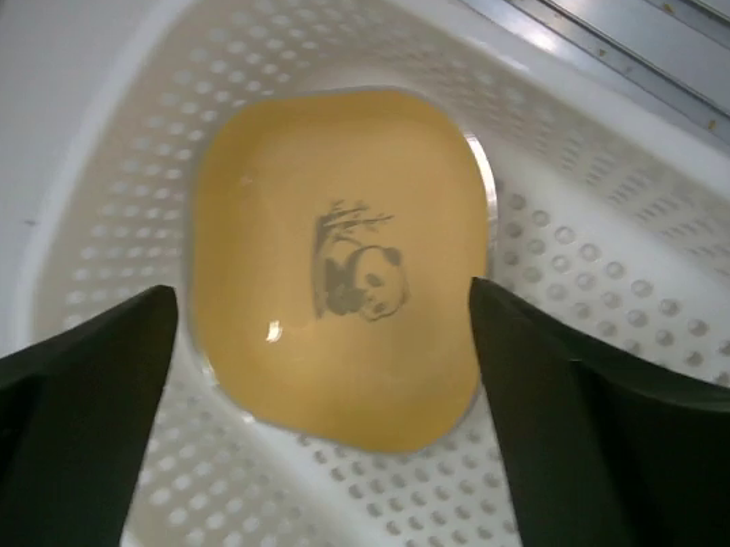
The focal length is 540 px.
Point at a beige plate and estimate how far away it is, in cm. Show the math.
Position in the image: (343, 217)
Endpoints: (321, 435), (355, 91)
Size in the image = sqrt((355 - 321)^2 + (435 - 91)^2) = 346 px
True size: about 14.4 cm
Depth = focal length * true size / size in the image = 540 * 14.4 / 346 = 22.5 cm
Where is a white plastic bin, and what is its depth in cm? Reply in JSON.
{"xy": [635, 234], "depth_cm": 21.0}
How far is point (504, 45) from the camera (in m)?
0.152
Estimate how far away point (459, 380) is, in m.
0.217
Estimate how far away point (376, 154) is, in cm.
23.6
